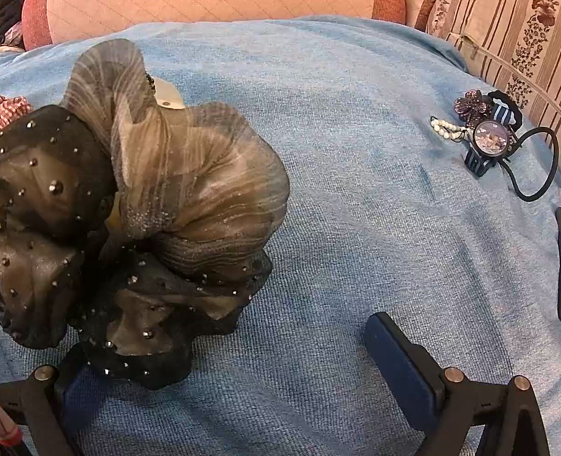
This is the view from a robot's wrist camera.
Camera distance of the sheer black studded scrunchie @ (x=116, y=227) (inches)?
2.6 in.
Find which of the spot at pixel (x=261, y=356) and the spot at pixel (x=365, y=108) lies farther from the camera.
The spot at pixel (x=365, y=108).
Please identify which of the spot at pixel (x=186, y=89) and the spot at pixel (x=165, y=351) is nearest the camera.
The spot at pixel (x=165, y=351).
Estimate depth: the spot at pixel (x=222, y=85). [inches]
7.9 in.
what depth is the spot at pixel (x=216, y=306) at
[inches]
3.0 in.
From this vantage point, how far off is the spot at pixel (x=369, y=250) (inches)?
5.2 in.
